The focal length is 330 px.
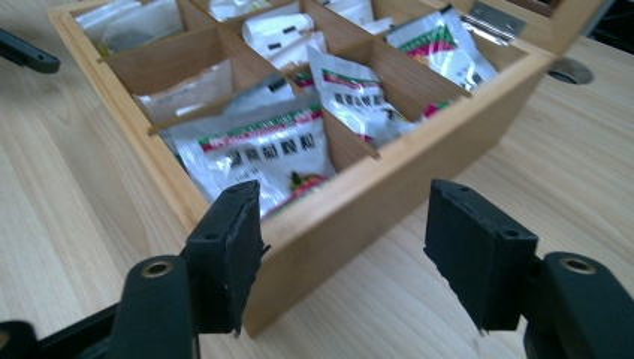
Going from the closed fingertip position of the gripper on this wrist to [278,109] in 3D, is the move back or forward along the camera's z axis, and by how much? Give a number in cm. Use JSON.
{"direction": "forward", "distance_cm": 4.2}

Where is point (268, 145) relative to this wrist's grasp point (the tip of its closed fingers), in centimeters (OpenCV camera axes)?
(-3.1, -2.2, 3.9)

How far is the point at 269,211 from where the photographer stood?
5.91 inches

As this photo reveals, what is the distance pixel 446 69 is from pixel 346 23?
7.3 cm

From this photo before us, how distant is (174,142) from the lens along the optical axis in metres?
0.144

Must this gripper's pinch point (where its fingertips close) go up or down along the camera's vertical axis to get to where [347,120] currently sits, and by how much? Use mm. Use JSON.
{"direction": "up", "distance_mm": 36}

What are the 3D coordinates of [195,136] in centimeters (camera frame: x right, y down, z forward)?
(-5.5, -1.9, 14.7)

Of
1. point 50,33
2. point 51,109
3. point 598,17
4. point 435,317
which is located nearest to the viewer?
point 435,317

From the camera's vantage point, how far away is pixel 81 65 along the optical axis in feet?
0.565

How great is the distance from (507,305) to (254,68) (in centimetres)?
16.8

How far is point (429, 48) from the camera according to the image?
0.217 metres

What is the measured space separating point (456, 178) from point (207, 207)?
178 millimetres

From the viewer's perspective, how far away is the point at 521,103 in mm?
219

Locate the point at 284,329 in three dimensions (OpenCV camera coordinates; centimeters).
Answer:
(-1.6, 7.7, 16.5)

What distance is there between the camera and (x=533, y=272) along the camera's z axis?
7.0 centimetres

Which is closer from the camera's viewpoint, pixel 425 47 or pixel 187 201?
pixel 187 201

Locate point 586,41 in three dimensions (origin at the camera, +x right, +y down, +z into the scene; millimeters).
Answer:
(301, -154, 359)

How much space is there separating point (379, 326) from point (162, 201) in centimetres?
15.1

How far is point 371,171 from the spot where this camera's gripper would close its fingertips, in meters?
0.028

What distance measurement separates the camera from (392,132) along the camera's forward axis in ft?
0.531

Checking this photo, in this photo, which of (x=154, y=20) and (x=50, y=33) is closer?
(x=154, y=20)

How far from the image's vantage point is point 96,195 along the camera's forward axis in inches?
8.26

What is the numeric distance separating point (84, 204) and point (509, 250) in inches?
9.17

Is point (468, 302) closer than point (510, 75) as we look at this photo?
Yes

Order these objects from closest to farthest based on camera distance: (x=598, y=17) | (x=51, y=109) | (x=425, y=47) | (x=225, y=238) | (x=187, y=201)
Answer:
(x=225, y=238) < (x=187, y=201) < (x=425, y=47) < (x=51, y=109) < (x=598, y=17)

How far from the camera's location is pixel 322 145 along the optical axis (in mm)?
159

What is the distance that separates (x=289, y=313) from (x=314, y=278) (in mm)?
25
